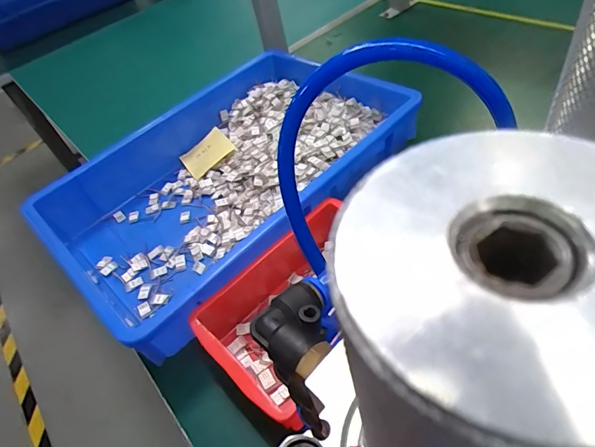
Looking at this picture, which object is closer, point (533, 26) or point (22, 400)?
point (533, 26)

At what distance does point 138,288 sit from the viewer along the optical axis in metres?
0.472

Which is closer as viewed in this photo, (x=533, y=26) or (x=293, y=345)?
(x=293, y=345)

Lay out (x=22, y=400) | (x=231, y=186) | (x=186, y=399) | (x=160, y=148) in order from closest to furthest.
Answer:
(x=186, y=399) → (x=231, y=186) → (x=160, y=148) → (x=22, y=400)

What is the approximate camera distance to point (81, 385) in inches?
51.54

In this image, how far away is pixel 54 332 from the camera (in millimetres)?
1371

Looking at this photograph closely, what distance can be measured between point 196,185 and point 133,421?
3.417 ft

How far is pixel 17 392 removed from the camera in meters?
1.270

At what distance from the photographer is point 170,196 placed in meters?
0.573

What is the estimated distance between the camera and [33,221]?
1.587ft

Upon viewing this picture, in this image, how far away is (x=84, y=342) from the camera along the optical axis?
4.423 ft

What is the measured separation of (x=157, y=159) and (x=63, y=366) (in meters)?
1.060

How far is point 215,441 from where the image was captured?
362 millimetres

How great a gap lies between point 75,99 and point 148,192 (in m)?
0.940

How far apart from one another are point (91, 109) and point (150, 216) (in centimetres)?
102.9

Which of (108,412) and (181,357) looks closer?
(181,357)

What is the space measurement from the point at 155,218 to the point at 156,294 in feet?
0.443

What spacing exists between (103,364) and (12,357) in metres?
0.292

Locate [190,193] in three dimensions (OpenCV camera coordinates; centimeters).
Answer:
(-15.0, -4.3, 56.7)

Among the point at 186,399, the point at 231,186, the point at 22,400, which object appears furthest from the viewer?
the point at 22,400

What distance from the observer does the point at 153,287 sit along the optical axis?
1.540 ft

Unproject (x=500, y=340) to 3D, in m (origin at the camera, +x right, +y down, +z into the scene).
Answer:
(0.025, 0.014, 0.050)

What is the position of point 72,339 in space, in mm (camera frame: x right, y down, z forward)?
(-750, 388, 1351)
